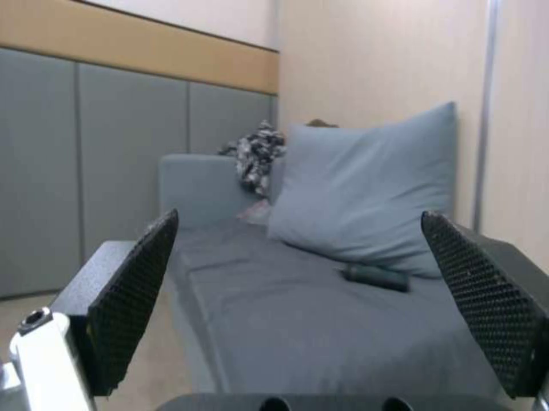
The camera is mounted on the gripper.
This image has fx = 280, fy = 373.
lens-to-pixel <251, 48> distance: 1.72 meters
camera-nearest of pixel <485, 216> and pixel <76, 61>: pixel <485, 216>
sensor-to-pixel <221, 125> distance: 1.67 meters
dist pixel <212, 220> to pixel <433, 363>: 1.20 meters
closer to camera (pixel <301, 254> vs pixel <433, 363>): pixel <433, 363>
pixel <212, 220> camera depth: 1.52 meters
pixel <485, 216>–pixel <251, 48> distance: 1.40 meters
